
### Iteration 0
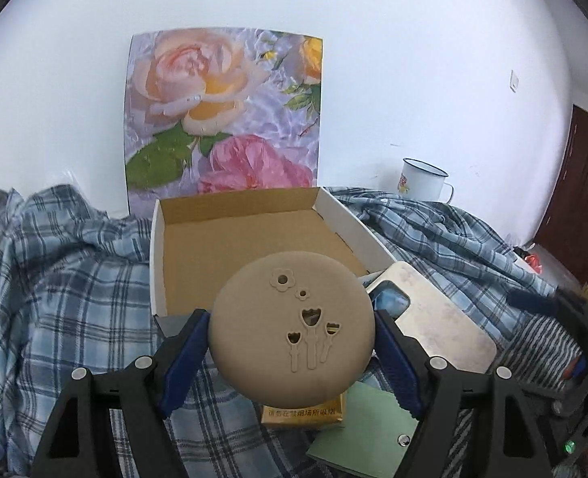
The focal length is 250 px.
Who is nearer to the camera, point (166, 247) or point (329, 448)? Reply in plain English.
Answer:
The closer one is point (329, 448).
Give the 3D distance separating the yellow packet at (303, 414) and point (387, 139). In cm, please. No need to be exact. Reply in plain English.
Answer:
The distance is about 54 centimetres.

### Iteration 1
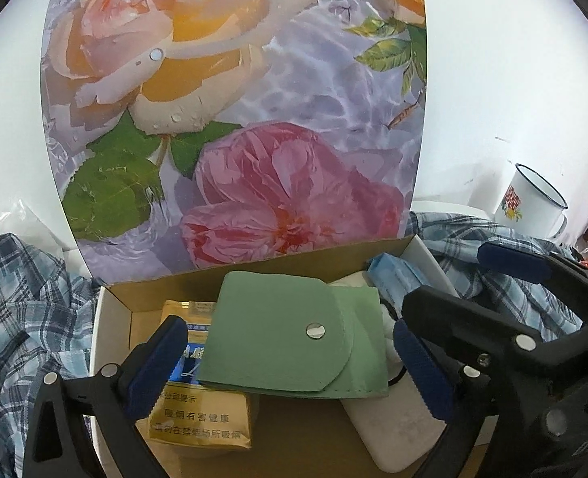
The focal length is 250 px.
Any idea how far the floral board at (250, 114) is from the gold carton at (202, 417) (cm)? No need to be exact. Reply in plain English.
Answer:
About 17 centimetres.
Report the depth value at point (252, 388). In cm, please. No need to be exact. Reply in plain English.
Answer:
Approximately 10 centimetres.
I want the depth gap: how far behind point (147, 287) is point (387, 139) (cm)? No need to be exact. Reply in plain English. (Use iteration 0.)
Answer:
Point (387, 139) is farther by 28 centimetres.
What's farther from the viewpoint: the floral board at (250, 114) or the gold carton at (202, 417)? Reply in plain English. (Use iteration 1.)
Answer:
Probably the floral board.
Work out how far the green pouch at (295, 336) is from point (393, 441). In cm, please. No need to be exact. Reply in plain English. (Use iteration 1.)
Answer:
Straight line: 9 centimetres.
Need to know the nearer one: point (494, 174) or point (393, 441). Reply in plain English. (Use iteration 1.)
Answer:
I'd say point (393, 441).
